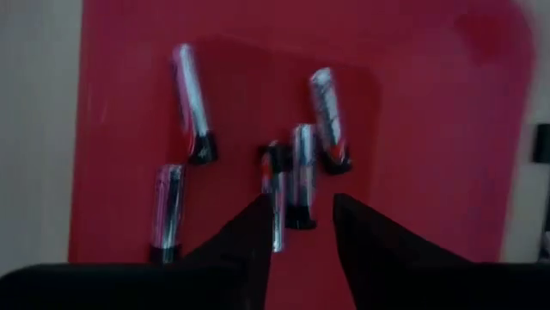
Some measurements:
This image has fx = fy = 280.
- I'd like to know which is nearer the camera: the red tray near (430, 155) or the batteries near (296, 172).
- the batteries
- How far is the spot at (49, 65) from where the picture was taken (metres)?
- 0.109 m
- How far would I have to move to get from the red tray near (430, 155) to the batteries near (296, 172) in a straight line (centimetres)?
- 8.0 cm
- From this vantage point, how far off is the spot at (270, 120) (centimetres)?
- 13.2 cm
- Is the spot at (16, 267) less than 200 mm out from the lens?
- yes
